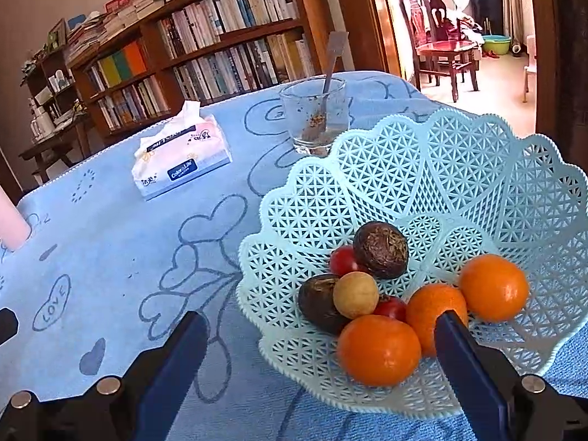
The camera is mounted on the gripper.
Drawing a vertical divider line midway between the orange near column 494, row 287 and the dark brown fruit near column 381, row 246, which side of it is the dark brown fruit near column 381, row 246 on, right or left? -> left
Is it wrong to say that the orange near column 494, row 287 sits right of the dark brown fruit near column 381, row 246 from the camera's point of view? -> no
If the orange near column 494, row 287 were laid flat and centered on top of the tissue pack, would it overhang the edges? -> no
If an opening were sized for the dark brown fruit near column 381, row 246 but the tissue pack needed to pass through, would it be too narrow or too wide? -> too narrow
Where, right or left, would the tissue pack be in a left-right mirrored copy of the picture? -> right
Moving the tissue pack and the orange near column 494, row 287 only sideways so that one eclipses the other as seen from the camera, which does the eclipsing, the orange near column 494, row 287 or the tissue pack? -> the orange
